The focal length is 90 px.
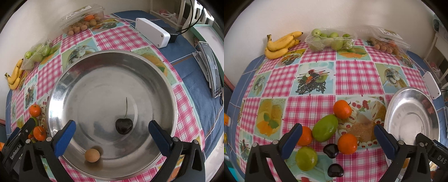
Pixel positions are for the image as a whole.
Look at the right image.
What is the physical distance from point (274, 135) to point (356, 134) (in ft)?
0.608

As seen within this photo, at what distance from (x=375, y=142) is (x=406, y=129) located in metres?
0.090

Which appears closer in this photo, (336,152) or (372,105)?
(336,152)

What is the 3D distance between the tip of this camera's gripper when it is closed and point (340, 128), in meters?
0.039

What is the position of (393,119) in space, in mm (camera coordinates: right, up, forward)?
(128, -47, 161)

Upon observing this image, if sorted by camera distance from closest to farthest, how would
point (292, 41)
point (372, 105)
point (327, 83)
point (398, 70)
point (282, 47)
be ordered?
point (372, 105), point (327, 83), point (398, 70), point (282, 47), point (292, 41)

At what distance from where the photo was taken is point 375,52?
282 millimetres

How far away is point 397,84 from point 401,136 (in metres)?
0.146

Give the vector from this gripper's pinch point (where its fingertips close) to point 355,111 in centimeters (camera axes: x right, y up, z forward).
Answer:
(3.7, 0.7, 4.5)

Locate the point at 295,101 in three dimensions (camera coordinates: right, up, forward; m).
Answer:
(-0.101, -0.007, 0.190)

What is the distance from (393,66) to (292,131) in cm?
32.8

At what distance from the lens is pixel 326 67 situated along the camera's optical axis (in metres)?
0.238

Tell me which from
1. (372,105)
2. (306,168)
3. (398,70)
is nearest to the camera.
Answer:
(306,168)

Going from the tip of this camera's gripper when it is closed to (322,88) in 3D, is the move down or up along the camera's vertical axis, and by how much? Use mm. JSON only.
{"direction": "up", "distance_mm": 59}

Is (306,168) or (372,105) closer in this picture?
(306,168)

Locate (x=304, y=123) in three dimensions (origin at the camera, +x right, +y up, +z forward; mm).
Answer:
(-70, -52, 167)

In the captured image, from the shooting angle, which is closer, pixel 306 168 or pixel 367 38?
pixel 306 168

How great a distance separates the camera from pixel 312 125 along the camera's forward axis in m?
0.164

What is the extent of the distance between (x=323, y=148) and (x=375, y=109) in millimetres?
132

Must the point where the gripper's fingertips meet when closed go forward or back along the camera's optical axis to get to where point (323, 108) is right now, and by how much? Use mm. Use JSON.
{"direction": "forward", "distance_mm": 50}

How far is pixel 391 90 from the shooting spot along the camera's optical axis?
19.9 cm

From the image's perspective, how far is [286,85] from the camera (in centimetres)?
21.3

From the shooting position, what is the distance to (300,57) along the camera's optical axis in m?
0.270

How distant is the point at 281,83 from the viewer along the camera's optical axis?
219 millimetres

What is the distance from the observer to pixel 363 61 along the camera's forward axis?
246 mm

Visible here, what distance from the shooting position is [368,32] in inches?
12.06

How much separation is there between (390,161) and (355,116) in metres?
0.117
